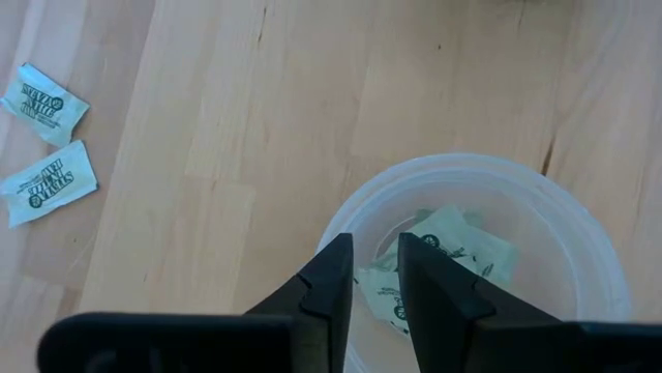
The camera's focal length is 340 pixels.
- the point at (164, 126) camera distance: 20.1 cm
- direct distance the point at (518, 222)–the point at (258, 128): 14.6 cm
- camera depth of the point at (370, 102): 18.4 cm
- the point at (454, 126) camera range: 17.6 cm
- the point at (518, 222) depth (from camera): 16.2 cm
- the point at (454, 126) to the point at (194, 125) straight line: 14.8 cm
